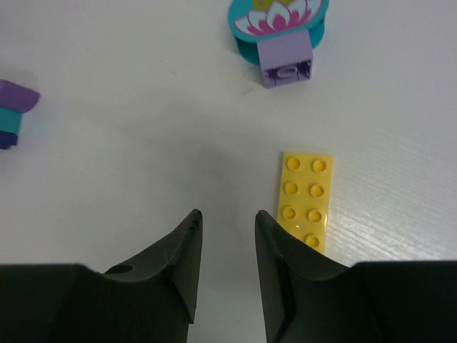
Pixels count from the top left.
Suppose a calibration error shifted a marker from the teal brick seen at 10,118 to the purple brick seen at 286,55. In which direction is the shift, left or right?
Right.

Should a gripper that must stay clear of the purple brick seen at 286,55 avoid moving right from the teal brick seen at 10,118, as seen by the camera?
Yes.

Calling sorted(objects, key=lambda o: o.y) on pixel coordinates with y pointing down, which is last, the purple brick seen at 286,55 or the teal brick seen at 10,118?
The teal brick.

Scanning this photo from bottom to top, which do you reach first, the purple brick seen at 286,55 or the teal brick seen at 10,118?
The teal brick.

